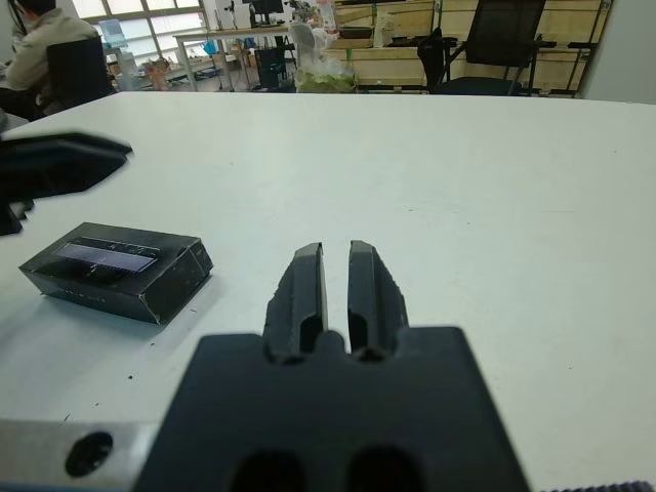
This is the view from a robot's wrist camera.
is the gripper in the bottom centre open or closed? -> It's nearly closed, with just a narrow gap between the fingers.
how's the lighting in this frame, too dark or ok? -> Lighting is ok, the scene is bright with daylight coming through the windows at the back.
Order the spot at x=485, y=15 and the box near x=154, y=291 by distance to the camera: which is closest? Tell me briefly. -> Looks like the box near x=154, y=291.
Distance from camera to the spot at x=504, y=277: does it exceed 10 cm? -> Yep
Is the spot at x=477, y=255 in excess of 30 cm from the lens? -> Nope
Give me the range from the camera to the spot at x=301, y=241. (Unit: cm) Tell me briefly. -> Somewhere near 24.1 cm.
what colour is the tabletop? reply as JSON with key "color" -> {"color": "white"}
